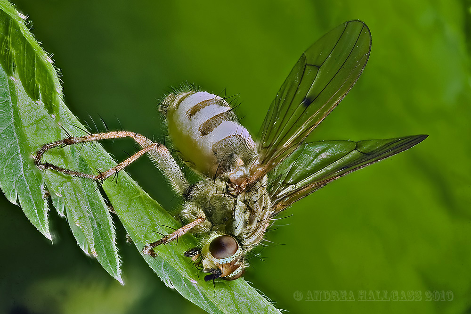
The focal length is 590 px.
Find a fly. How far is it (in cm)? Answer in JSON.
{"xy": [250, 162], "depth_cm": 2.6}
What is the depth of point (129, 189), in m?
0.02
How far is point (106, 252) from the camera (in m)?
0.02
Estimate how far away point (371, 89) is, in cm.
3.5
